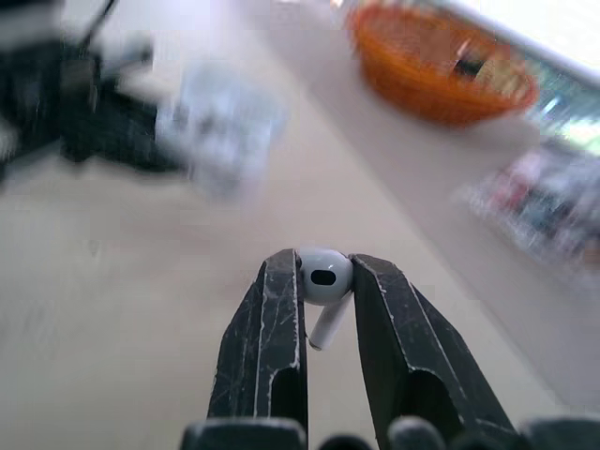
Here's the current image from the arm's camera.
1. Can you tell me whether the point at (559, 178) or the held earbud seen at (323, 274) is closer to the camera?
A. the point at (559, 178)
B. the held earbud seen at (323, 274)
B
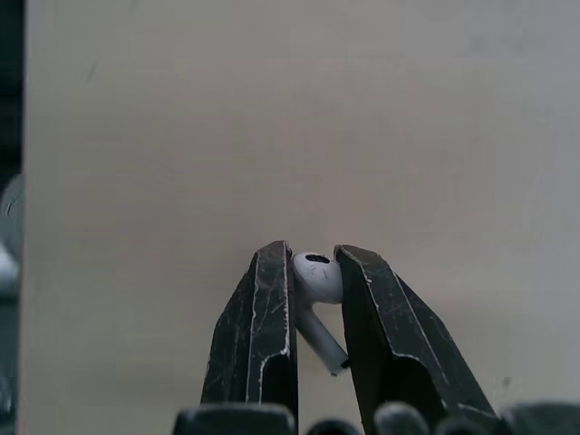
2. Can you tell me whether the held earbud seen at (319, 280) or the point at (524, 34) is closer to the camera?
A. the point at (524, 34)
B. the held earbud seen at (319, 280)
B
